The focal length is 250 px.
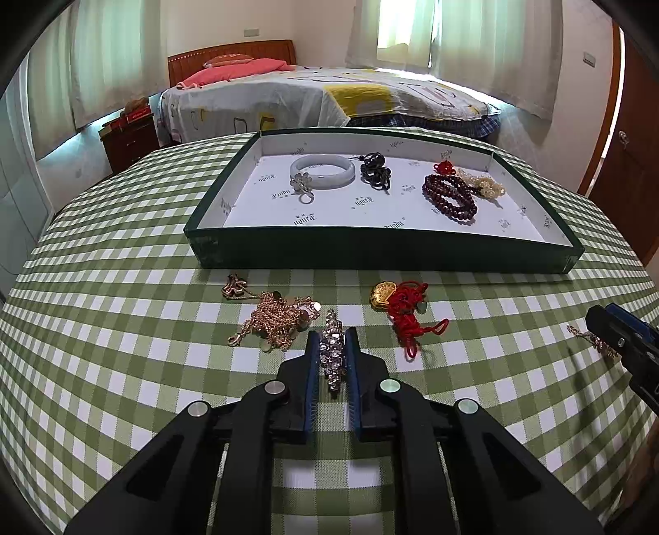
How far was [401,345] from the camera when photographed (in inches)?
5.13

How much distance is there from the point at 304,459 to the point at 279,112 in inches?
27.38

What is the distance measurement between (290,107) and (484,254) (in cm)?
58.0

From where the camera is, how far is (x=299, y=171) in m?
0.24

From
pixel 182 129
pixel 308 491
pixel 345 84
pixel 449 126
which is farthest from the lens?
pixel 182 129

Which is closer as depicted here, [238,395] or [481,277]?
[238,395]

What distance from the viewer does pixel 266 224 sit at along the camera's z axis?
0.19 metres

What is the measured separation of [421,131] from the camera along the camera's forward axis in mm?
447

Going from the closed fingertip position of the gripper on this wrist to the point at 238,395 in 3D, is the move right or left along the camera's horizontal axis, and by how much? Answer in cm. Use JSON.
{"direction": "left", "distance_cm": 4.6}

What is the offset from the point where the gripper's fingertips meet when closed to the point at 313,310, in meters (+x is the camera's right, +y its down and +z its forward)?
(-0.011, -0.015, 0.012)

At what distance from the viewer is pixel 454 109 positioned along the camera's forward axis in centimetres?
81.1

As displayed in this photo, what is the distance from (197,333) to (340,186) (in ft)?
0.60

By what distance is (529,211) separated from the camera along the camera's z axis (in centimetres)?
22.3

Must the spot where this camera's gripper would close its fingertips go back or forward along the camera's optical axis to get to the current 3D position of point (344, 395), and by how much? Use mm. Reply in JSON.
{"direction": "back", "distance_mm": 19}

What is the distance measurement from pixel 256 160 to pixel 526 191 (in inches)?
13.05

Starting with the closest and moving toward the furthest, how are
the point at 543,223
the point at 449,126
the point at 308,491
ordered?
1. the point at 308,491
2. the point at 543,223
3. the point at 449,126

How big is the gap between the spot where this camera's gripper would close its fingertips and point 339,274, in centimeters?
4.8

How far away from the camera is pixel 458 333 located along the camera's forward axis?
0.441 feet

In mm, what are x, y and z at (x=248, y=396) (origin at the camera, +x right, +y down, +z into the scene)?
(-27, 38, 70)

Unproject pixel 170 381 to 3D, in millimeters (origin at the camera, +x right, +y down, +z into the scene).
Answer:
(-89, 58, 109)

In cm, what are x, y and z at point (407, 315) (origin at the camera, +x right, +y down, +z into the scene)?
(4.1, 2.2, 13.3)

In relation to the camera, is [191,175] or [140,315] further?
[191,175]

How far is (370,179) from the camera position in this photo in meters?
0.24

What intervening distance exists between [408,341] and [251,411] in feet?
0.30

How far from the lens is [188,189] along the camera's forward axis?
0.25 metres

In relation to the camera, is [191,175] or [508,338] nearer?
[508,338]

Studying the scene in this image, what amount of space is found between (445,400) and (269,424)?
9.0 centimetres
